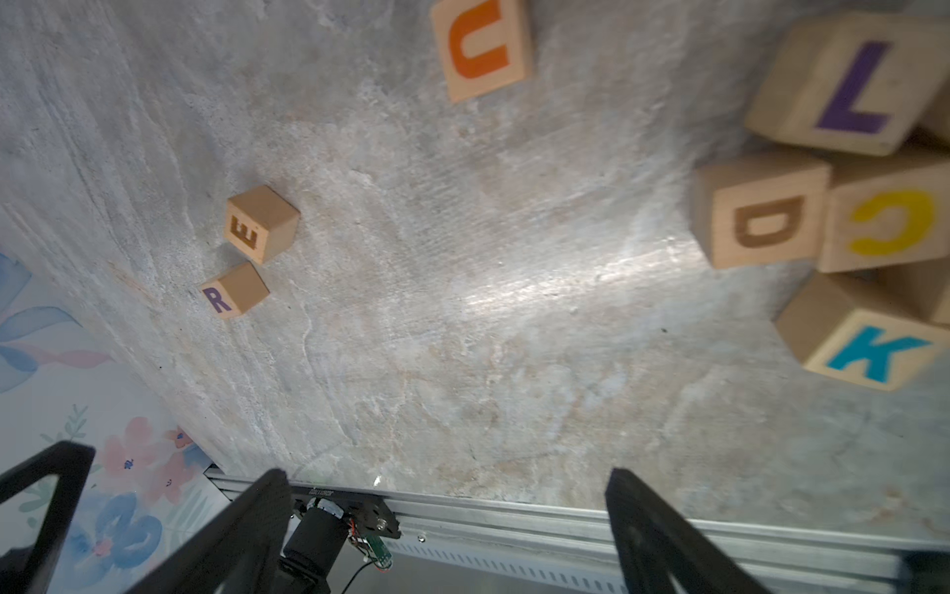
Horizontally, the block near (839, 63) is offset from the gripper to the right.
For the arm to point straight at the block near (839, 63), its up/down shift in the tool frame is 10.0 cm up.
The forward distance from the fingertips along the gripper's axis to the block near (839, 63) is 4.7 cm.
